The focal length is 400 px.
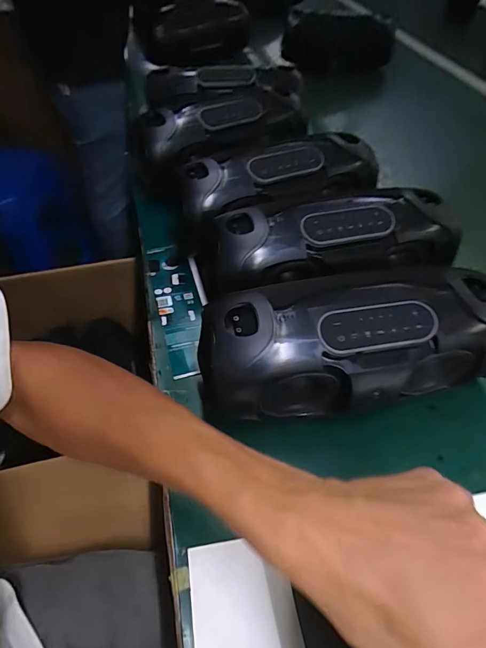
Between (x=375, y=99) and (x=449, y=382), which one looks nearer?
(x=449, y=382)

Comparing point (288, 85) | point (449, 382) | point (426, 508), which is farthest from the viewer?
point (288, 85)

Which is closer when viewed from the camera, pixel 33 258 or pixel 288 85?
pixel 288 85

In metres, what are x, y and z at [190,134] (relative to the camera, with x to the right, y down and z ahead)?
(-0.079, -0.286, 0.600)

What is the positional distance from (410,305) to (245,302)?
0.144 m

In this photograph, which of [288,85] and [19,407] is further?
[288,85]

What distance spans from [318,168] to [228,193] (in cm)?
12.6

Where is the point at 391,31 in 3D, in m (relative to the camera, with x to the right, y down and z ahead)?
(0.377, -0.744, 1.012)

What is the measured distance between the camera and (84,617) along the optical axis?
42.8cm

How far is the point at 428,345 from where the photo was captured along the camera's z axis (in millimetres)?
348

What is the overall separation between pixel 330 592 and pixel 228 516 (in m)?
0.063

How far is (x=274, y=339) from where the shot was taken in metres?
0.333

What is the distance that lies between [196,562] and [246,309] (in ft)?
0.714

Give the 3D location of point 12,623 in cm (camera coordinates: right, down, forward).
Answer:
(-23.5, 30.4, 40.4)

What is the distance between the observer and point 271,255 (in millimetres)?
418

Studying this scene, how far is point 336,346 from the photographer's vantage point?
330 mm

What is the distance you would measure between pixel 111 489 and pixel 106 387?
1.003 feet

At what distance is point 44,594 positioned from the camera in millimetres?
441

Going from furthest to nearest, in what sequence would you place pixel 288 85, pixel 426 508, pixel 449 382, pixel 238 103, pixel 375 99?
pixel 375 99, pixel 288 85, pixel 238 103, pixel 449 382, pixel 426 508

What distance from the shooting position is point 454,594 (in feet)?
0.604

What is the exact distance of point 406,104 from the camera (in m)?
1.198

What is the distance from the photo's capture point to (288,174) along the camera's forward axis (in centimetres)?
50.8

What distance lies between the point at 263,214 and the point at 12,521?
48.4cm
